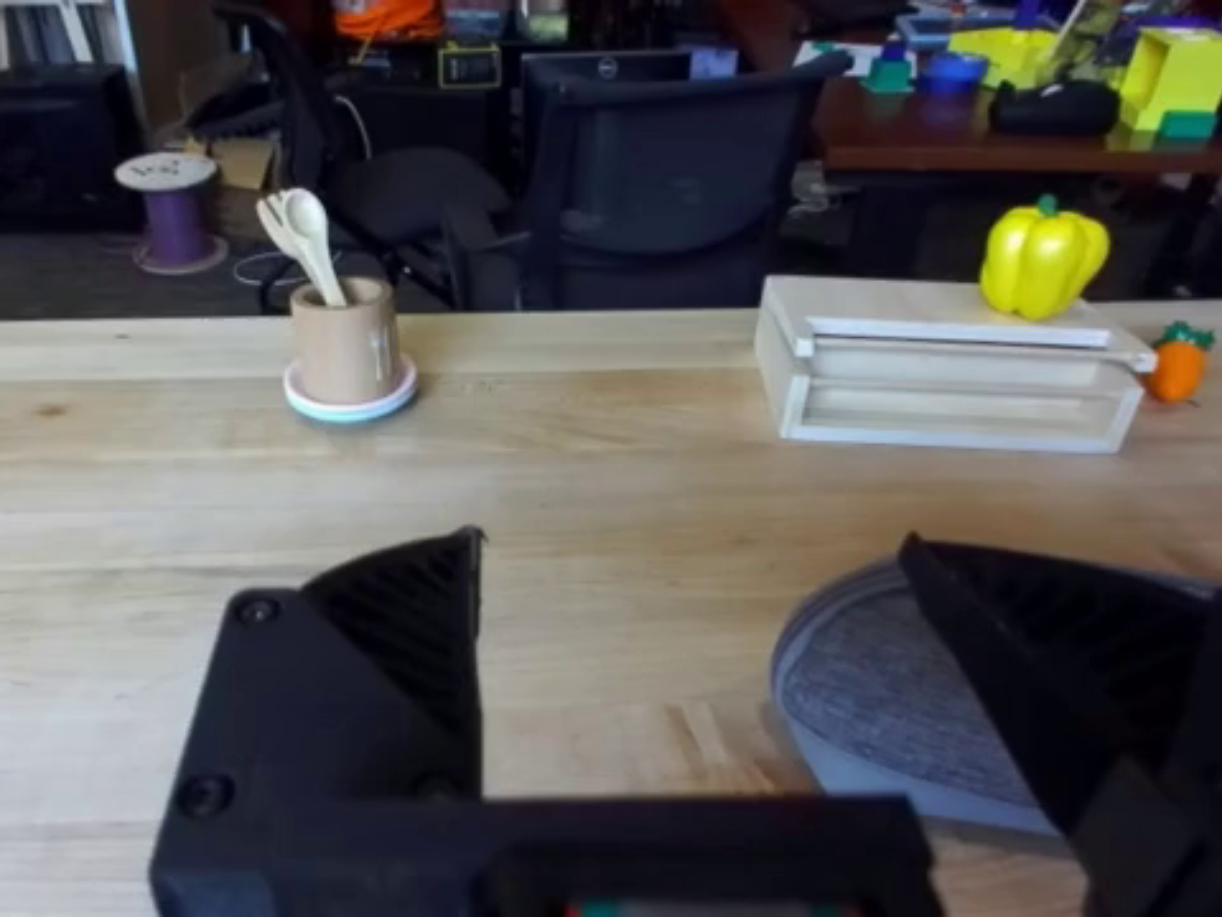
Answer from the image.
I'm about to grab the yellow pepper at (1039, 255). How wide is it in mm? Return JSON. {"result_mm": 58}
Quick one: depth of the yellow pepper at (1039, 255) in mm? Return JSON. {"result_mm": 506}
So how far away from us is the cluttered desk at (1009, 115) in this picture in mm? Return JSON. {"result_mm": 1328}
